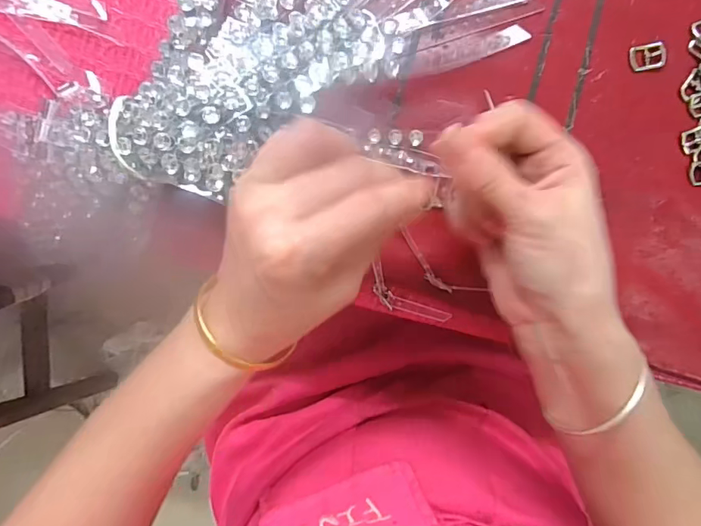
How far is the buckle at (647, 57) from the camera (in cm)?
27.9
